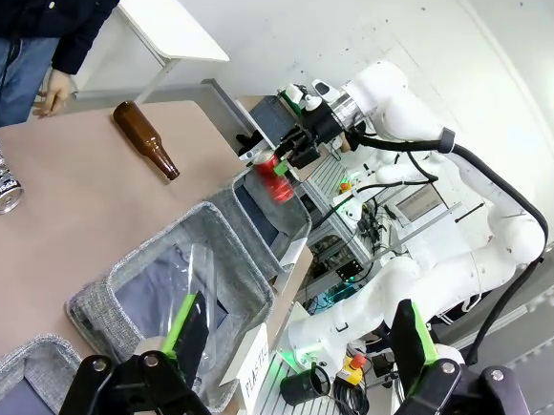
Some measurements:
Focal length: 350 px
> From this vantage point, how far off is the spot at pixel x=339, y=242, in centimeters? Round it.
173 centimeters.
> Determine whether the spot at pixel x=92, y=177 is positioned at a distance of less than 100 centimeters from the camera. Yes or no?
Yes.
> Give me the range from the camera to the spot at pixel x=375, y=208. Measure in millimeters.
1969 millimeters.
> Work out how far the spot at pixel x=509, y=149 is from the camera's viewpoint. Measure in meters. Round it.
2.42 meters.
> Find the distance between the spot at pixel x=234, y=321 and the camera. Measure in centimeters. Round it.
57 centimeters.
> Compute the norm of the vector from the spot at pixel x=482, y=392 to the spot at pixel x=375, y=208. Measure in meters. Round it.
1.95 meters.
